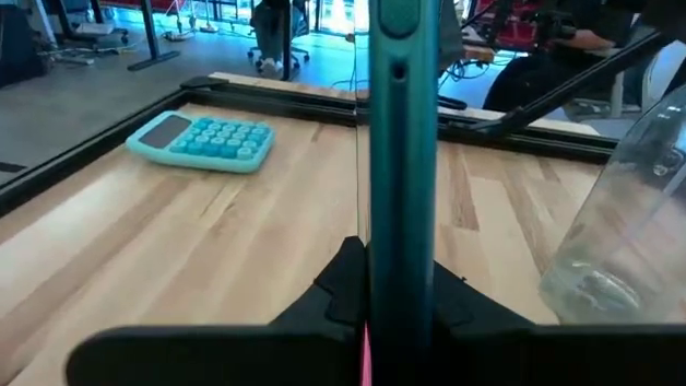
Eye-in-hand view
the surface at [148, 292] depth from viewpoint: 27 cm
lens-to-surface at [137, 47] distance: 363 cm
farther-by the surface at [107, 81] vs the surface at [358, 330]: 274 cm
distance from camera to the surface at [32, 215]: 33 cm
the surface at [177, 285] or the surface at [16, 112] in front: The surface at [177, 285]
